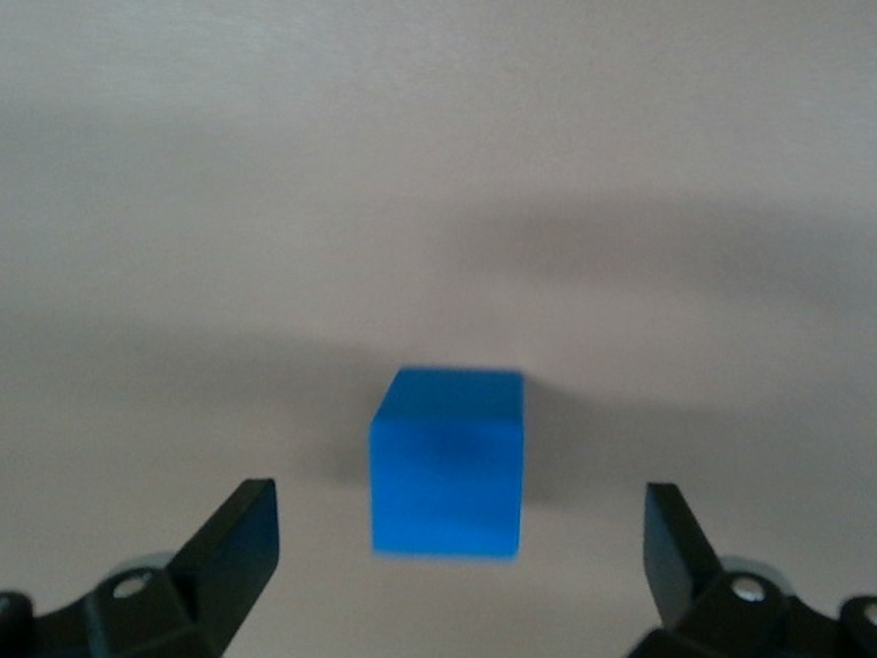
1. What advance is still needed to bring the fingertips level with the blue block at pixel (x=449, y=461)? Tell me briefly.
Estimated 1.7 inches.
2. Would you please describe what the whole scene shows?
A plain blue cube sits on a smooth, pale greyish-beige surface, with soft shadows spreading to either side of it. Two black gripper fingers with visible screw heads reach in from the lower corners, one on each side of the cube.
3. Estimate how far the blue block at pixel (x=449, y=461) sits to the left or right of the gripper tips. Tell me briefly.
Best guess: 0.3 inches to the left.
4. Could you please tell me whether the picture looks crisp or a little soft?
A little soft and grainy.
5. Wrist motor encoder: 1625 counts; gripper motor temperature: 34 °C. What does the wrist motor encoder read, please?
The wrist motor encoder reads 1625 counts.
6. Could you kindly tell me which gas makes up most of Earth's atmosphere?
Nitrogen.
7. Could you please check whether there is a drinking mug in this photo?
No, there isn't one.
